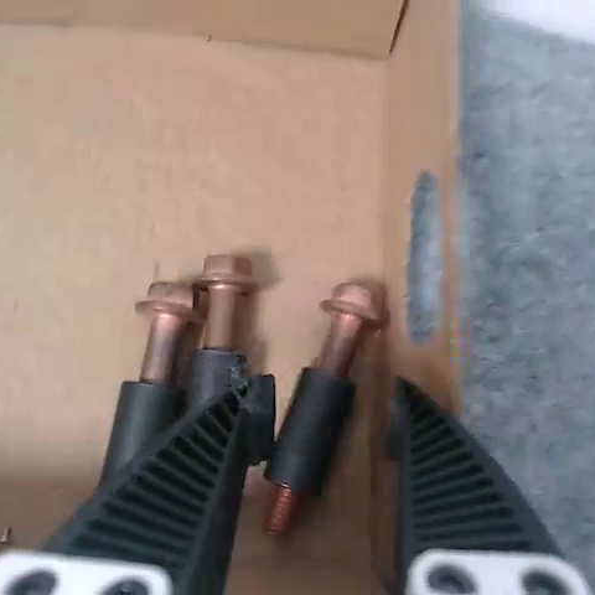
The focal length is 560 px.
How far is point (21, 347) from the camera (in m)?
0.171
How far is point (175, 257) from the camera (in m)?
0.182
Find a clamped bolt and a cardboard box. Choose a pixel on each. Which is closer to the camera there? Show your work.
Clamped bolt: pixel (324, 399), depth ≈ 16.1 cm
Cardboard box: pixel (94, 155), depth ≈ 18.6 cm
Compare the depths: 16.1 < 18.6
Answer: clamped bolt
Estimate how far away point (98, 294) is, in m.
0.177
